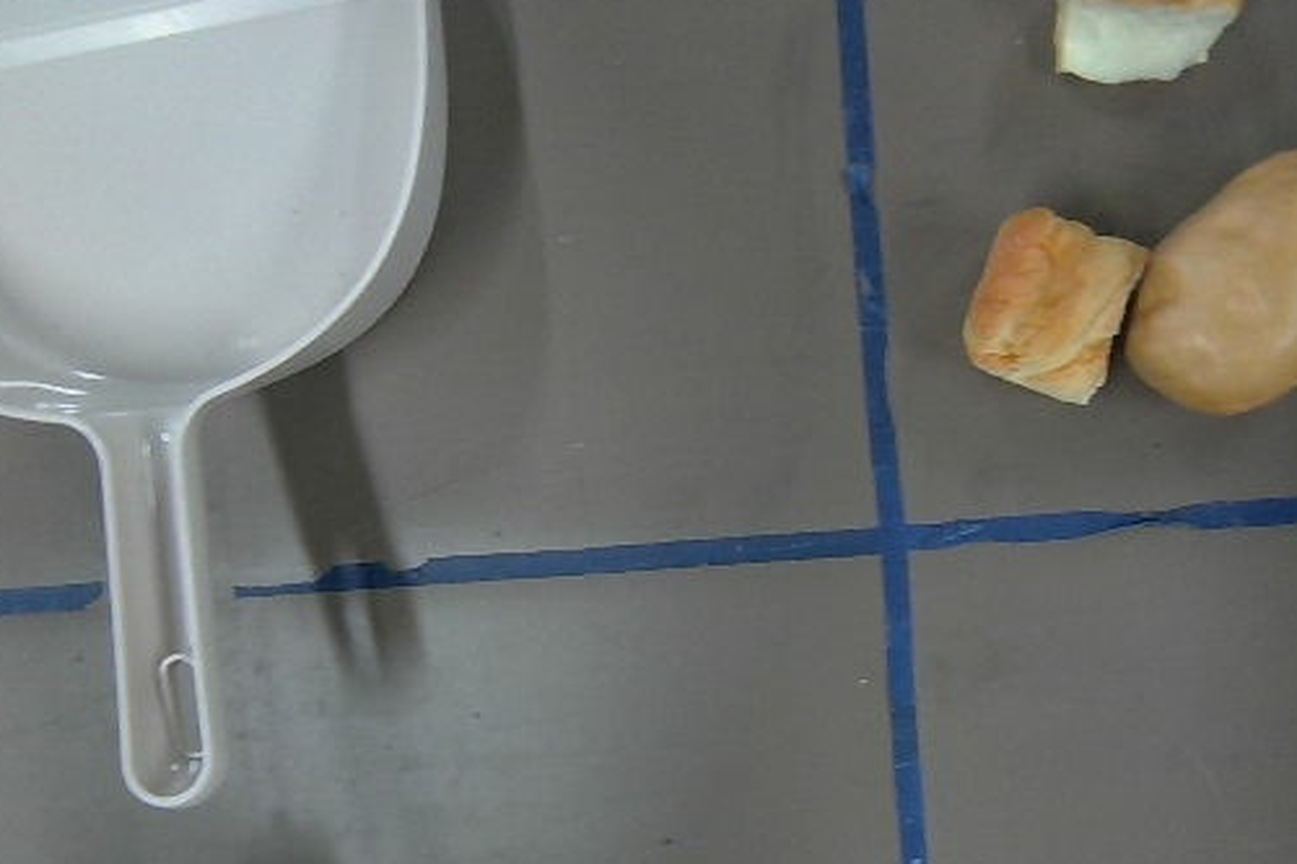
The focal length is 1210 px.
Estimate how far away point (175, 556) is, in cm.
38.7
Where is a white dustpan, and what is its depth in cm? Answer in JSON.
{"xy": [164, 180], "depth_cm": 44.5}
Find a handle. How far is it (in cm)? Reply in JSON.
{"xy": [146, 452], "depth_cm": 39.4}
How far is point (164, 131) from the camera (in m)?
0.444
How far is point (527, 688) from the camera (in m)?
0.457
